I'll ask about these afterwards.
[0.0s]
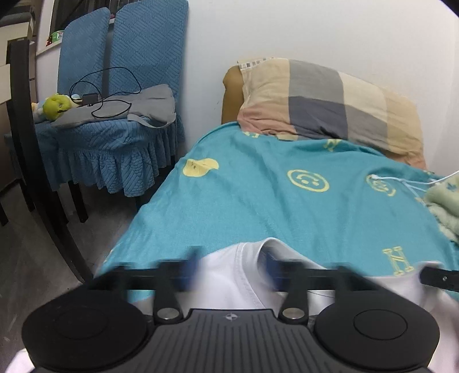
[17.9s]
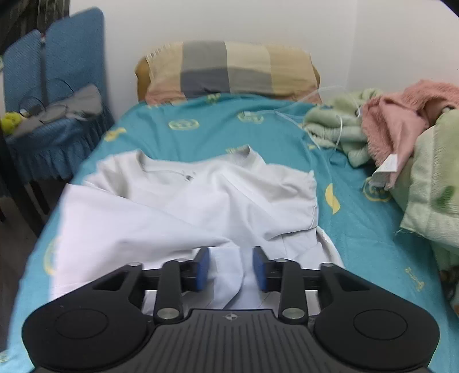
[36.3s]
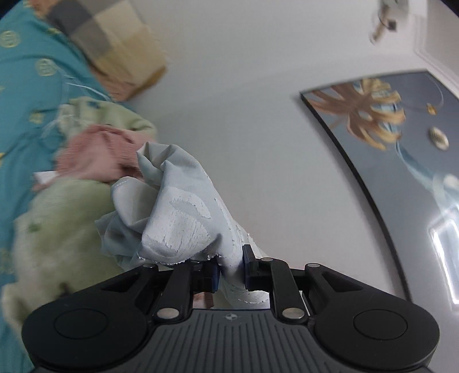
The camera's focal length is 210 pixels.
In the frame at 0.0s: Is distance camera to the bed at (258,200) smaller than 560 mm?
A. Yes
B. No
A
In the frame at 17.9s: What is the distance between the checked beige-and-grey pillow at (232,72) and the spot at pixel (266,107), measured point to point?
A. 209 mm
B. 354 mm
A
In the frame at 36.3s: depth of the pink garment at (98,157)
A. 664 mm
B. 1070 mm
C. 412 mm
C
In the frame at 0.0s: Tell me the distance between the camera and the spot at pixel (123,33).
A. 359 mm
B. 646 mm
B
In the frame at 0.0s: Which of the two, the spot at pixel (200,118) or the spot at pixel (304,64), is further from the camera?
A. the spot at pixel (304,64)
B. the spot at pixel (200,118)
B
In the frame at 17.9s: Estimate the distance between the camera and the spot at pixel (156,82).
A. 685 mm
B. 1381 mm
A
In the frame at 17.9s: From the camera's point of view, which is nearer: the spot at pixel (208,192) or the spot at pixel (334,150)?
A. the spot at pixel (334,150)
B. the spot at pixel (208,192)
B
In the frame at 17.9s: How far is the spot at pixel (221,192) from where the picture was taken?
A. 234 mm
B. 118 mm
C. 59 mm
A
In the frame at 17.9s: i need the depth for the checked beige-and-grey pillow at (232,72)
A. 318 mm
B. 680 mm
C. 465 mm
B
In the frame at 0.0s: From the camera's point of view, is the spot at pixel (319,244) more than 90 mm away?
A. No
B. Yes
B
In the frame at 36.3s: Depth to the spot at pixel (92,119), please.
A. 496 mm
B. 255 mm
A
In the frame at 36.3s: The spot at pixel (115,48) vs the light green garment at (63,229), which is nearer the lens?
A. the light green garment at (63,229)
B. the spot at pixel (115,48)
A
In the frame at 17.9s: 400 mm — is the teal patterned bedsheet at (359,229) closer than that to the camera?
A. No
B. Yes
B
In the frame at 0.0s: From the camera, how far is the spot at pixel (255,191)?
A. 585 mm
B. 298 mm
B
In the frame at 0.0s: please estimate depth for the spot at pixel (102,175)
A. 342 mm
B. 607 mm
B
